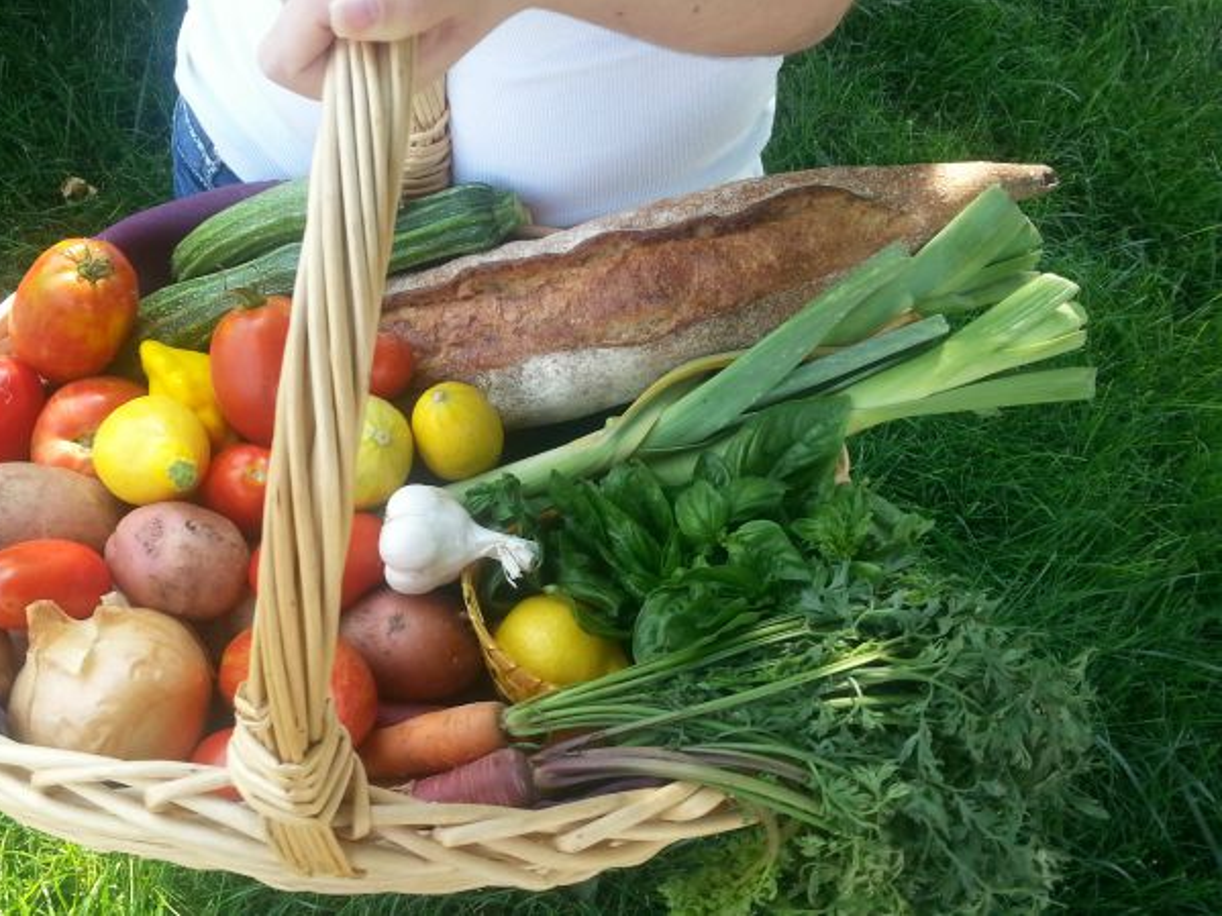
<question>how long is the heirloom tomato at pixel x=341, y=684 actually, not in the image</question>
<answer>2.9 inches</answer>
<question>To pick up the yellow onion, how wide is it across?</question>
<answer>3.3 inches</answer>
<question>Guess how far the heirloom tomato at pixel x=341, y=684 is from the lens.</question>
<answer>36.0 inches</answer>
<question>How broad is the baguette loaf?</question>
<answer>3.2 inches</answer>
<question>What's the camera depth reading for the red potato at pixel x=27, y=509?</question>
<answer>38.4 inches</answer>
